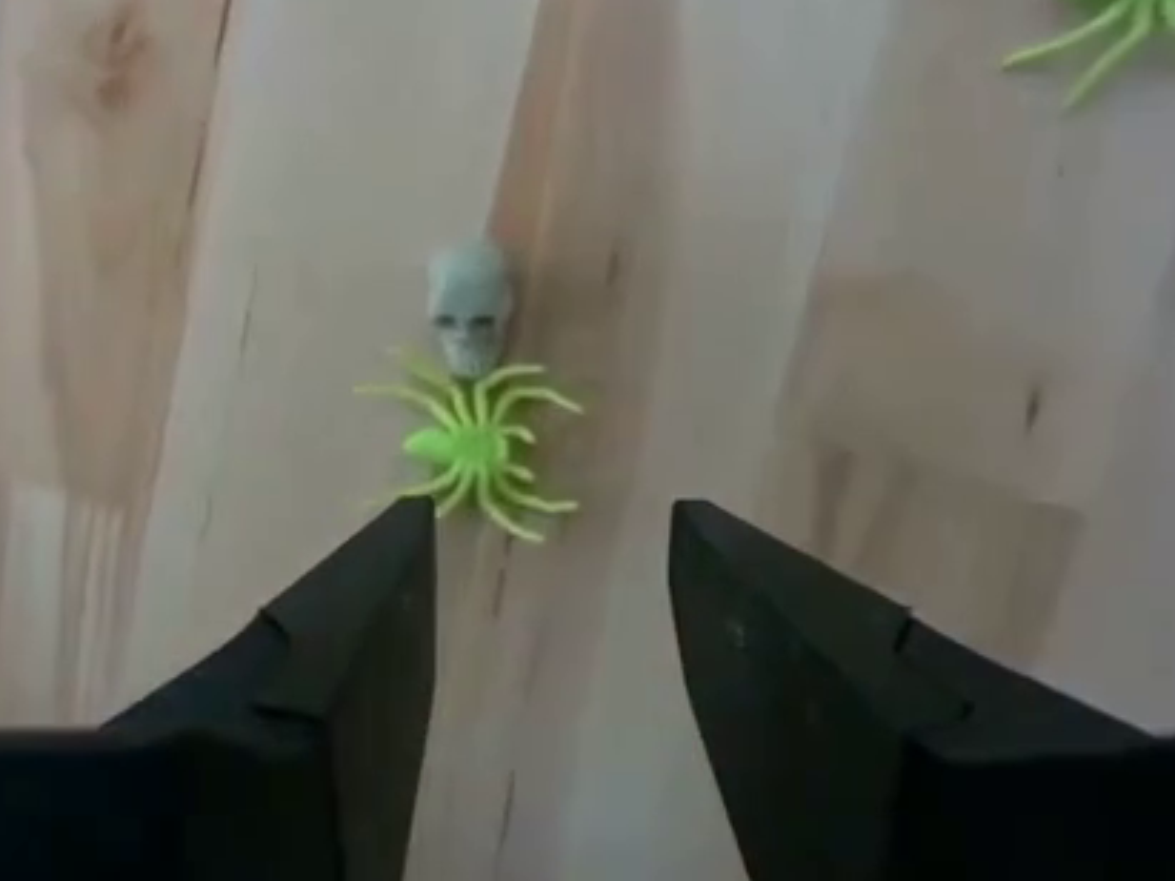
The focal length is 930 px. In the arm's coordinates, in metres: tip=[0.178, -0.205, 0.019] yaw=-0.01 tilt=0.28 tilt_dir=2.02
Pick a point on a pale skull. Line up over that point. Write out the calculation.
Pale skull: pixel (473, 287)
Going straight down, the gripper lands at: (564, 488)
Error right in the image ≈ -0.013 m
Error up in the image ≈ 0.030 m
Image right, in the arm's axes = (cos(yaw), sin(yaw)) = (cos(-0.01), sin(-0.01)) = (1.000, -0.010)
Image up, in the arm's axes = (-sin(yaw), cos(yaw)) = (0.010, 1.000)
Move = error right × image right + error up × image up = -0.013 × (1.000, -0.010) + 0.030 × (0.010, 1.000) = (-0.013, 0.030) m
New position = tip + move = (0.178, -0.205) + (-0.013, 0.030) = (0.165, -0.175) m
Distance to move = √((-0.013)² + 0.030²) = 0.033 m
Lined up already (within 0.02 m)? 0.033 ≥ 0.02, so no
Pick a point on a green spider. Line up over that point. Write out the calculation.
Green spider: pixel (467, 444)
Going straight down, the gripper lands at: (564, 488)
Error right in the image ≈ -0.014 m
Error up in the image ≈ 0.007 m
Image right, in the arm's axes = (cos(yaw), sin(yaw)) = (cos(-0.01), sin(-0.01)) = (1.000, -0.010)
Image up, in the arm's axes = (-sin(yaw), cos(yaw)) = (0.010, 1.000)
Move = error right × image right + error up × image up = -0.014 × (1.000, -0.010) + 0.007 × (0.010, 1.000) = (-0.014, 0.007) m
New position = tip + move = (0.178, -0.205) + (-0.014, 0.007) = (0.164, -0.198) m
Distance to move = √((-0.014)² + 0.007²) = 0.016 m
Lined up already (within 0.02 m)? 0.016 < 0.02, so yes
